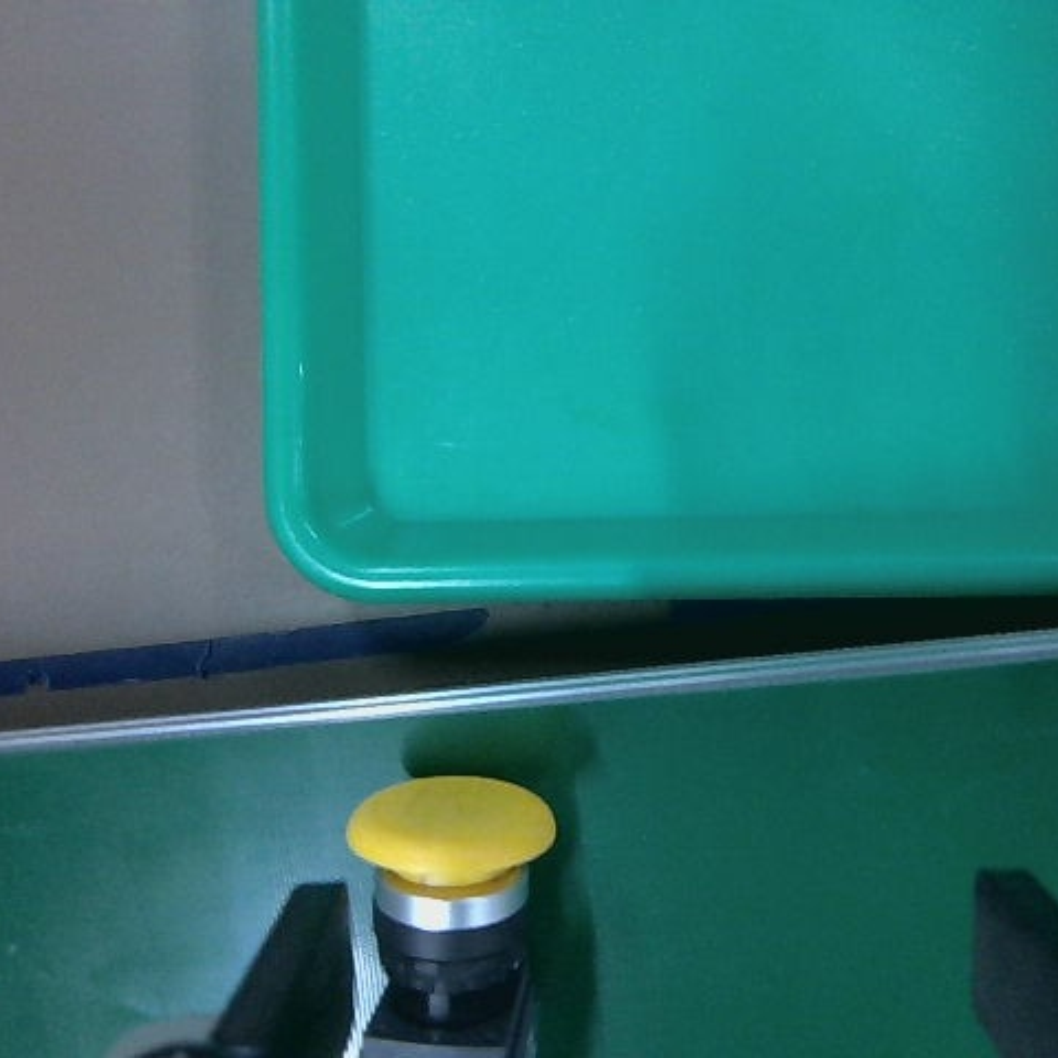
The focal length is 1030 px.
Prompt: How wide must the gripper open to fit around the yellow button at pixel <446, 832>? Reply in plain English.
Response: The span of the yellow button at pixel <446, 832> from edge to edge is 0.9 inches.

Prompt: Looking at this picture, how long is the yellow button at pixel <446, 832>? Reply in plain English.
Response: The longest measurement of the yellow button at pixel <446, 832> is around 1.7 inches.

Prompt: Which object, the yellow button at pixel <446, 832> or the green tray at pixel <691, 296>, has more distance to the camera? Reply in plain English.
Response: Given the yellow button at pixel <446, 832> and the green tray at pixel <691, 296>, the farther one from the lens is the green tray.

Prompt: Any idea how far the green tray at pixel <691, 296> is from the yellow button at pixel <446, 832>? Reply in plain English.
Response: The 3D distance between the green tray at pixel <691, 296> and the yellow button at pixel <446, 832> comes to 6.1 inches.

